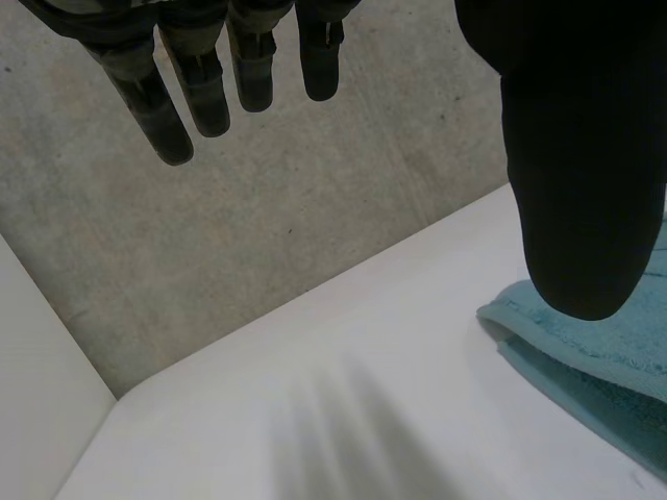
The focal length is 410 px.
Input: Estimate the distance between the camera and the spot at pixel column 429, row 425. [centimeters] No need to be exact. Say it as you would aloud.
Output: Thirty centimetres
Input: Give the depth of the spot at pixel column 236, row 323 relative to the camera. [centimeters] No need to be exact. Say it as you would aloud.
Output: Sixty-five centimetres
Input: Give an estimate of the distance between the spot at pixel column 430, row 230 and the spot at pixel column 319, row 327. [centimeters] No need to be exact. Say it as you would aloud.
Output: Twenty-six centimetres
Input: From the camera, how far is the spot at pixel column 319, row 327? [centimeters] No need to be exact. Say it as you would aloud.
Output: Fifty-three centimetres
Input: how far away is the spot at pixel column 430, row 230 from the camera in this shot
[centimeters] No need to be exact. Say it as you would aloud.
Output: Sixty-six centimetres
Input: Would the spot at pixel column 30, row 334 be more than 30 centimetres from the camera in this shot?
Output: Yes
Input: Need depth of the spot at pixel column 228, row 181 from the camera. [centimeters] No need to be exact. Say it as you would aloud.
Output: Sixty-two centimetres
